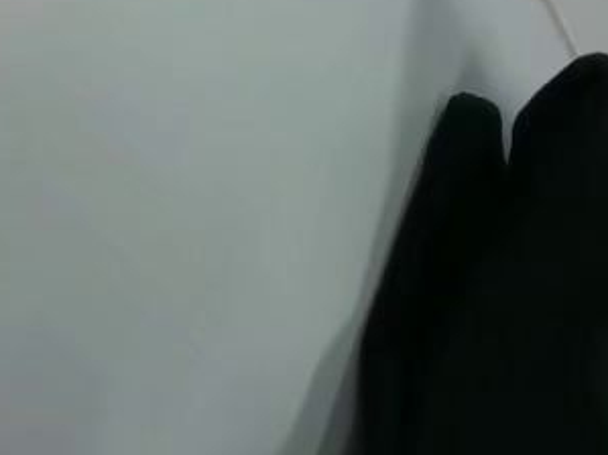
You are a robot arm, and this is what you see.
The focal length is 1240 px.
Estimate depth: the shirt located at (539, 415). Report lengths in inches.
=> The camera is 10 in from the shirt located at (539, 415).
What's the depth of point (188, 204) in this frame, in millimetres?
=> About 201 mm from the camera.
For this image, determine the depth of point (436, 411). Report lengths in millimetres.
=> It's roughly 231 mm from the lens.
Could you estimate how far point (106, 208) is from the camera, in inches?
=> I'd say 7 in.
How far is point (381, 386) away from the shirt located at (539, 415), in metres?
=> It comes to 0.05 m.
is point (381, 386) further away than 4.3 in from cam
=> Yes.
